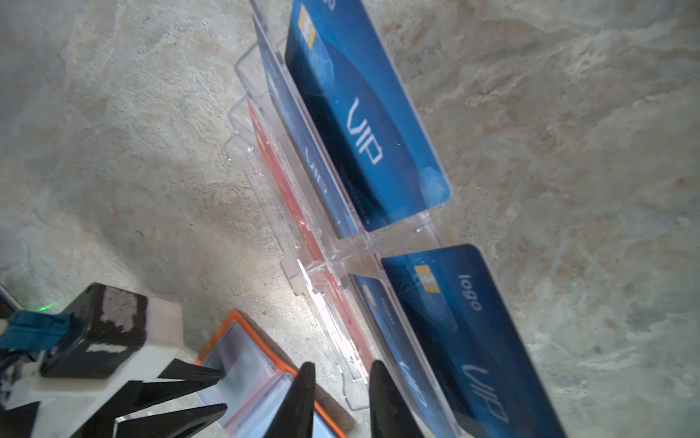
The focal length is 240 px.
If we only count the gripper's forward direction, how far is the cards at (364, 113) from the fingertips?
A) 6.6 centimeters B) 3.0 centimeters C) 1.4 centimeters
Answer: B
If I wanted my jaws lined up with the cards at (364, 113), how far would I slide sideways?
Answer: 1.0 centimeters right
